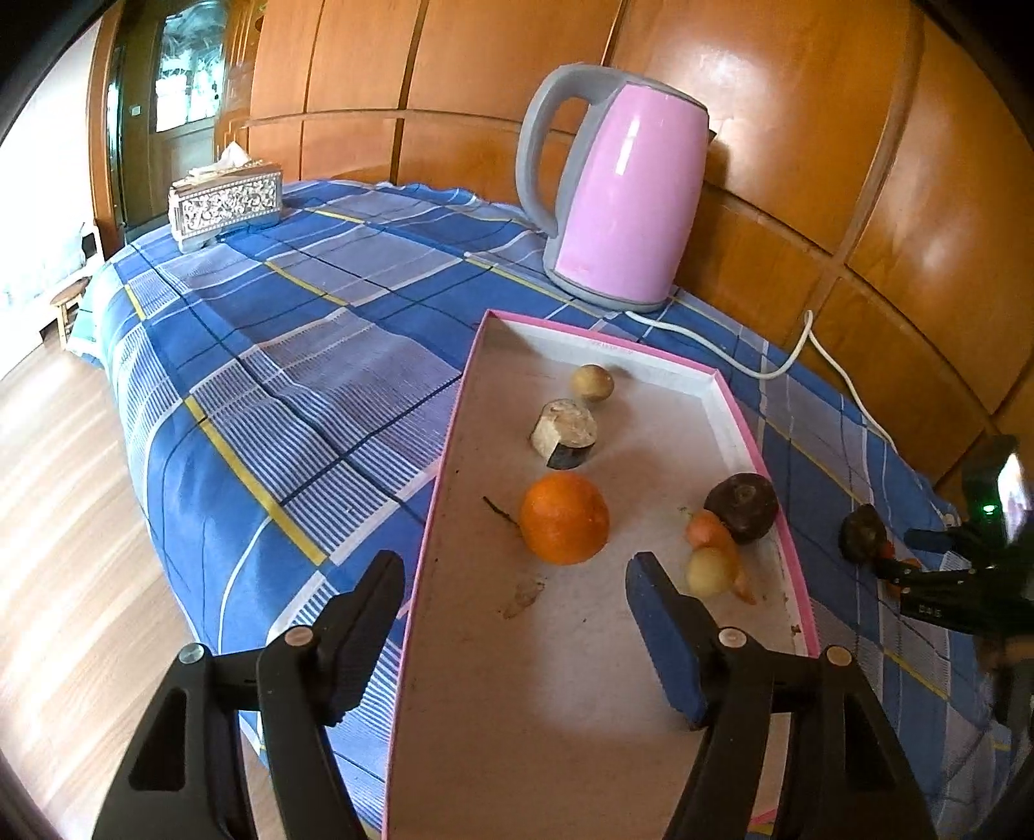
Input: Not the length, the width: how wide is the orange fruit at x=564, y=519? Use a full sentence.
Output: Side to side, the width of the orange fruit at x=564, y=519 is about 3.8 cm.
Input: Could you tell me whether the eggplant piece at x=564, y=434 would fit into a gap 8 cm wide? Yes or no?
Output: yes
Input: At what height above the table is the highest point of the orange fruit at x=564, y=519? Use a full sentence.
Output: Measured up from the table, the highest point of the orange fruit at x=564, y=519 is at 3.7 cm.
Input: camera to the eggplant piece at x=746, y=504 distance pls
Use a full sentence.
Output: Judging by eye, the eggplant piece at x=746, y=504 is 19.1 cm from the camera.
